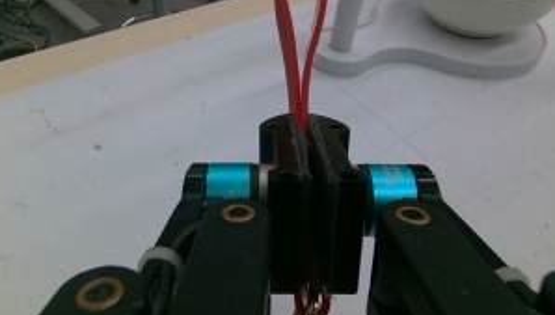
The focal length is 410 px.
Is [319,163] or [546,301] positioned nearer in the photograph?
[546,301]

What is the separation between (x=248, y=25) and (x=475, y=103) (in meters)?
0.22

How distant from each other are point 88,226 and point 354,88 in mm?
228

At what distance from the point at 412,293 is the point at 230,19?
415 millimetres

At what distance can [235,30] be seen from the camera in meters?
0.39

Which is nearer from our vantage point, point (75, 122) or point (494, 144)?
point (75, 122)

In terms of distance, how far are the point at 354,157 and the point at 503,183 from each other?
0.10 m

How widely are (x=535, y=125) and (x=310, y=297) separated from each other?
0.31 m

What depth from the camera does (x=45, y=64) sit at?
35.7 centimetres

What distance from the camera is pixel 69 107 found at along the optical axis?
0.30 m

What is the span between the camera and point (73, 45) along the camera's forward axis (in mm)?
384

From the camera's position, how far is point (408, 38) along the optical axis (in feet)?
1.24

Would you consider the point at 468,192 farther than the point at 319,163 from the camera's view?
Yes

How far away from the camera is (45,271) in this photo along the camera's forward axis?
215mm

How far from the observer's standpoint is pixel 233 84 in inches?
13.05

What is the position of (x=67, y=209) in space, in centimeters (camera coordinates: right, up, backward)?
(-12.6, -3.1, -24.0)

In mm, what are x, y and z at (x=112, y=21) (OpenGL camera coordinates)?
(-647, 533, -1525)

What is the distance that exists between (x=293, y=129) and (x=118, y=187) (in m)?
0.18

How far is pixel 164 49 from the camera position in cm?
35.7

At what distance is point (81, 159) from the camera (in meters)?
0.27

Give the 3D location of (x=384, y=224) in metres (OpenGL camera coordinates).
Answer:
(0.019, -0.012, -0.072)

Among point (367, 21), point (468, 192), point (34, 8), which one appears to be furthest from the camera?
point (34, 8)

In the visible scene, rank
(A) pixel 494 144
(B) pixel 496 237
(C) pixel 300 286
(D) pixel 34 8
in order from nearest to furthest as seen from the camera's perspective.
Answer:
1. (C) pixel 300 286
2. (B) pixel 496 237
3. (A) pixel 494 144
4. (D) pixel 34 8
